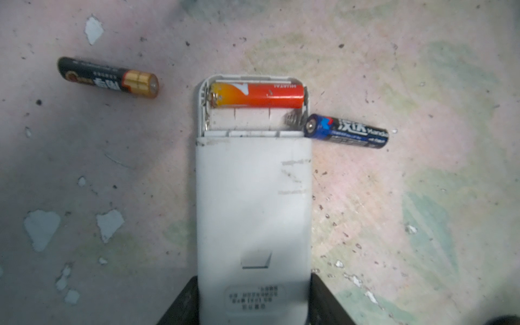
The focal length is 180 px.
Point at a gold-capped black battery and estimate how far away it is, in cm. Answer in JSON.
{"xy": [109, 77], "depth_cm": 8.6}
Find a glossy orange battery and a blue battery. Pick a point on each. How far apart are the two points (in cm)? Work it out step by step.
Glossy orange battery: pixel (257, 95), depth ≈ 9.1 cm
Blue battery: pixel (347, 132), depth ≈ 9.0 cm
Offset across the image ≈ 4.8 cm
Depth offset = 9.1 - 9.0 = 0.1 cm
Straight-line distance = √(offset across the image² + depth offset²) = √(4.8² + 0.1²) = 4.8 cm
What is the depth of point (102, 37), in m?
0.094
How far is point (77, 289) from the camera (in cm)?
9.7
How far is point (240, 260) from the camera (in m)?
0.084
